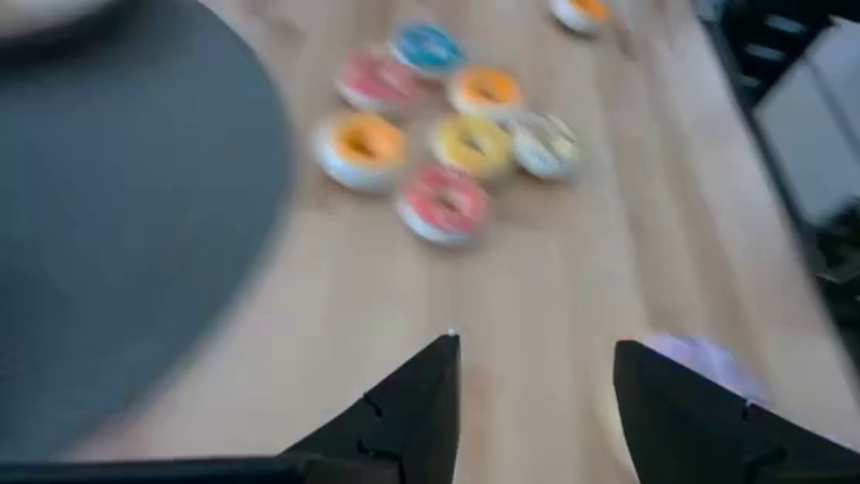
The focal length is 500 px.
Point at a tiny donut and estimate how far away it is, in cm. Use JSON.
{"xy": [359, 143], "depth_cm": 28.0}
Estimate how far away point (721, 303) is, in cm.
30.8
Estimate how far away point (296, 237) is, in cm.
25.2
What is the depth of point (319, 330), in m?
0.23
